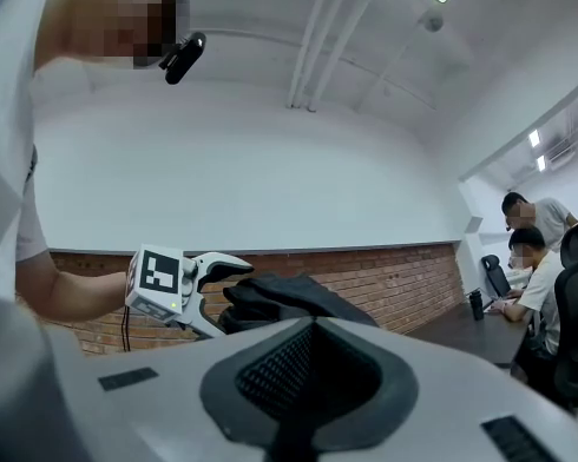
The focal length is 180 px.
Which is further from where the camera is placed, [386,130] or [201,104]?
[386,130]

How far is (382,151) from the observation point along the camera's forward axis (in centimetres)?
152.1

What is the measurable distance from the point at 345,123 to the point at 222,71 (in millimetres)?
1277

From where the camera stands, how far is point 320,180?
1.186 m

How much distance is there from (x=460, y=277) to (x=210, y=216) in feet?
7.712

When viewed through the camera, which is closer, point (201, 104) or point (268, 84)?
point (201, 104)

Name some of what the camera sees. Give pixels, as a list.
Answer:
- jacket (296,296)

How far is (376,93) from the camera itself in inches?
59.40

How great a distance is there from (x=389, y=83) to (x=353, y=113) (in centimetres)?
54.8

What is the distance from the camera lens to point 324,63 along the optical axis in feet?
3.706

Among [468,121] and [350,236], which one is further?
[468,121]

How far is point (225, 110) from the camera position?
123.7cm

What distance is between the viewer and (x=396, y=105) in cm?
161.6

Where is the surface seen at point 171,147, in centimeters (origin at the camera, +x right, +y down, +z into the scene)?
(-78.3, -52.8, 102.6)

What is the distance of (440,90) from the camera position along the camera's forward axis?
1401 mm

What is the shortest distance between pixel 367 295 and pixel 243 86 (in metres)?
2.058

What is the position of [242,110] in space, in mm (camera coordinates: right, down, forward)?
(-406, -966, 1275)

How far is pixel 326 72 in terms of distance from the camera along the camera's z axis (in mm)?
1125
